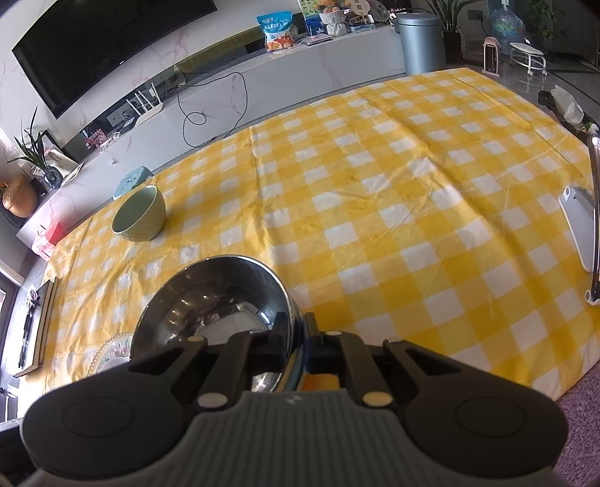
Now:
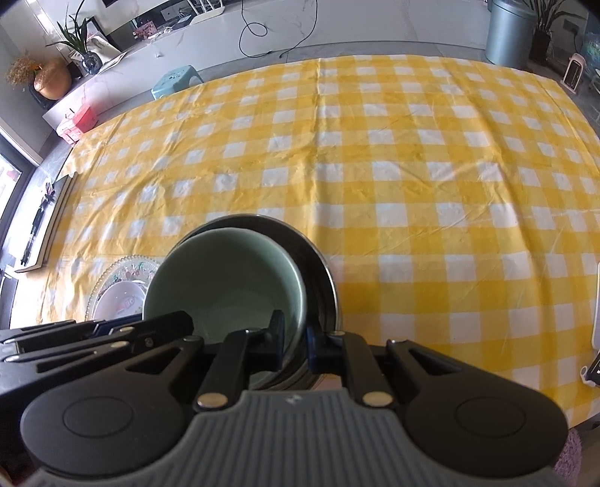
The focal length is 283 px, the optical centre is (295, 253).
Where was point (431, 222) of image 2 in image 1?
[378, 228]
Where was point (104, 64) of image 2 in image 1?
[64, 177]
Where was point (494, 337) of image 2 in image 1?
[477, 304]
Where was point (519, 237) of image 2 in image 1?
[468, 208]
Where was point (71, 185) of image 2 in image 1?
[54, 289]
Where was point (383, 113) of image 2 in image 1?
[314, 154]
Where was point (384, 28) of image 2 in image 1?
[310, 85]
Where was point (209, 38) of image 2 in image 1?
[155, 136]
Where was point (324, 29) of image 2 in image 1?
[256, 102]
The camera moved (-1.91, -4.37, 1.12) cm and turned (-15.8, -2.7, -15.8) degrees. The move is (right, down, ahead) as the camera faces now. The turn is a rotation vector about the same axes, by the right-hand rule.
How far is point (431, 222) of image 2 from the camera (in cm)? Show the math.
Same point in image 1: (378, 228)
Lens distortion: too large to triangulate
Depth by eye ~ 25.1 cm
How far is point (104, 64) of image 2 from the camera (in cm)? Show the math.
Same point in image 1: (64, 177)
Lens distortion: too large to triangulate
Depth by eye ~ 122.3 cm
